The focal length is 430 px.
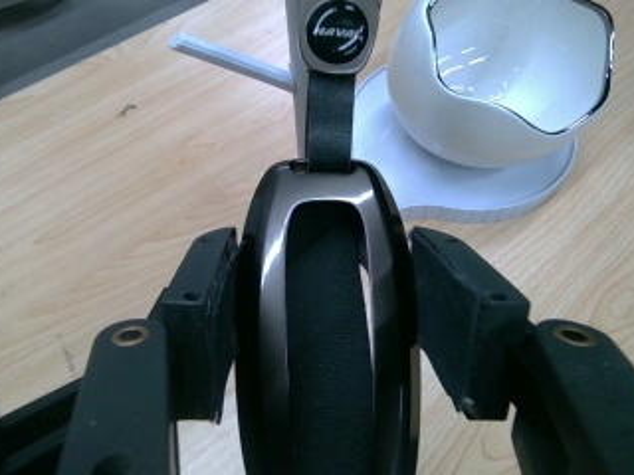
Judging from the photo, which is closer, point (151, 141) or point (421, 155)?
point (421, 155)

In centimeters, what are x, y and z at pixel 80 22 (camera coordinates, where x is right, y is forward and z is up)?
(-83.6, 144.2, 76.1)

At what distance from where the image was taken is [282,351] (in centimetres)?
9.0

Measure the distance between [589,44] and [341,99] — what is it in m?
0.250

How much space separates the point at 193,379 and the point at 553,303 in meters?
0.263

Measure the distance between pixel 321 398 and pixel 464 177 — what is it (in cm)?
25.5

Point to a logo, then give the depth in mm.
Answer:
(337, 30), 115 mm

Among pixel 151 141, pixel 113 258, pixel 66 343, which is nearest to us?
pixel 66 343

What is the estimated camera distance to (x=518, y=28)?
12.38 inches

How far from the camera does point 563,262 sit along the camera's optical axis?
0.292 m

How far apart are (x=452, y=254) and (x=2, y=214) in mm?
351

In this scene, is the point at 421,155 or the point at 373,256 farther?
the point at 421,155

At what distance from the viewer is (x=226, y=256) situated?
0.305ft

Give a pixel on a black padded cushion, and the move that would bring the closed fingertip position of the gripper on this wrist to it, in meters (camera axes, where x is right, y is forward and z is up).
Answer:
(325, 327), offset (0.002, -0.020, -0.012)

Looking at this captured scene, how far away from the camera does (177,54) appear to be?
1.350ft

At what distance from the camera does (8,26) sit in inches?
56.69

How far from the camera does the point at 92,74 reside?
398 millimetres

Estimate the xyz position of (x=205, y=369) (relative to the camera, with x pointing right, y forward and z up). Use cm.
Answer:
(-1.9, 7.3, -2.3)

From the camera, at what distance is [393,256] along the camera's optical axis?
0.102 meters
